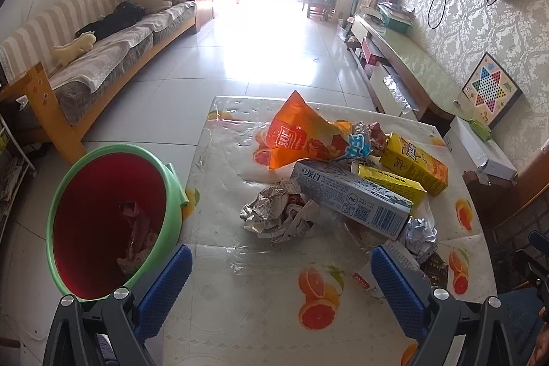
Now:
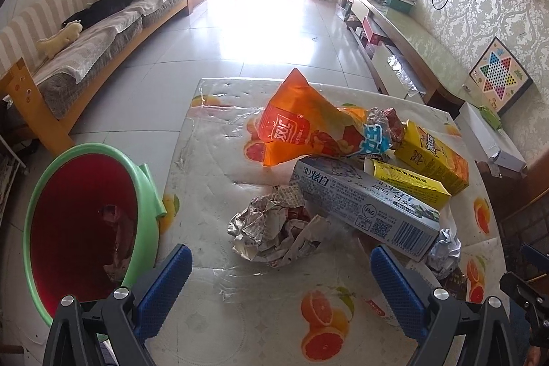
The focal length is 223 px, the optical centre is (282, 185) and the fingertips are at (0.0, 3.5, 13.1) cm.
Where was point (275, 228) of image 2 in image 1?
[279, 210]
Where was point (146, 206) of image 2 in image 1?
[173, 196]
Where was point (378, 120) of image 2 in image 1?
[362, 132]
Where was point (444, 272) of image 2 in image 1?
[422, 255]
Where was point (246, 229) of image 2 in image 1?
[256, 210]
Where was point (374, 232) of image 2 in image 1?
[356, 217]
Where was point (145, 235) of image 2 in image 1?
[171, 219]
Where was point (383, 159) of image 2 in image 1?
[367, 164]
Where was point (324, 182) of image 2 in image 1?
[316, 178]
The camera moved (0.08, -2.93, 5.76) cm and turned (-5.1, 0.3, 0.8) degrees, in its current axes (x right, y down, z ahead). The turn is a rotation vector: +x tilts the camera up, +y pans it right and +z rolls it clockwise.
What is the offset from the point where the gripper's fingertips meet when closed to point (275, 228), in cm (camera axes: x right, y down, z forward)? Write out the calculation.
Match in image 1: (279, 210)
Lens distortion: small
With the camera's turn undone = (279, 210) rotated by (5.1, -0.3, -0.8) degrees = (278, 190)
Disparity in y = 190 − 228 = -38 px
Pixels from centre = 190 − 185 = 5 px
Depth = (focal length × move down − pixels from centre × move ahead) ÷ disparity = (223 × (-2.93) − 5 × 5.76) ÷ (-38) = (-653.39 − 28.8) ÷ (-38) = -682.19 ÷ (-38) = 18.0 cm
Right of the camera = (x − centre x) × depth ÷ focal length = (275 − 282) × 18.0 ÷ 223 = -0.6 cm
Down from the camera = (y − centre y) × depth ÷ focal length = (228 − 185) × 18.0 ÷ 223 = 3.5 cm
From the fingertips = (right, down, depth) − fingertips = (-0.6, 3.5, 18.0) − (0.0, 3.5, 13.1) = (-0.6, 0.0, 4.9) cm
Between the fingers? no
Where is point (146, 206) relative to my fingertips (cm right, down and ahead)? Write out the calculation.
Match in image 1: (173, 196)
Lens distortion: too large to triangulate
Depth ≈ 19.2 cm
Right of the camera ≈ -13.4 cm
Down from the camera ≈ 2.1 cm
From the fingertips = (right, down, depth) − fingertips = (-13.4, 2.1, 19.2) − (0.0, 3.5, 13.1) = (-13.4, -1.4, 6.1) cm
Between the fingers? no
